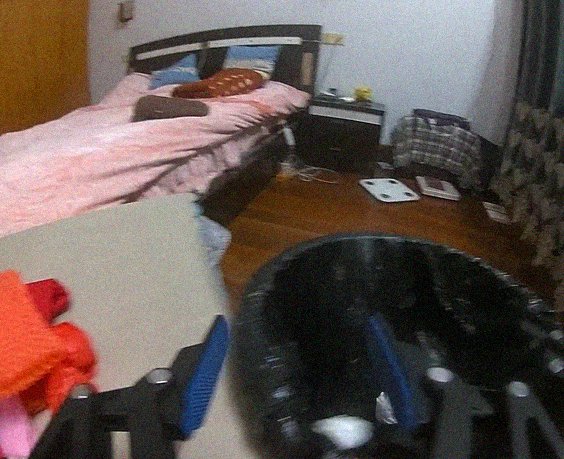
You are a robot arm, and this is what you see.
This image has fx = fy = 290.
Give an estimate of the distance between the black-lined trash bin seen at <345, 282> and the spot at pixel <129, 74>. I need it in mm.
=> 2757mm
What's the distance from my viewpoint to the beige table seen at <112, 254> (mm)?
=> 318mm
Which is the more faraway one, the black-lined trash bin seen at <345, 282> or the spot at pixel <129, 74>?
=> The spot at pixel <129, 74>
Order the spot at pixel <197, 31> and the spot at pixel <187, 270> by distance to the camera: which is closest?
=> The spot at pixel <187, 270>
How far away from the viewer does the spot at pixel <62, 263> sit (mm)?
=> 297mm
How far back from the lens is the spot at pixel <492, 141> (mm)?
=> 1635mm
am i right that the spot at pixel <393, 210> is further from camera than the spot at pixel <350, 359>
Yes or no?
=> Yes
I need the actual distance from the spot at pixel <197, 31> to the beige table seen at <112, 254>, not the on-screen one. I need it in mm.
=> 2453mm
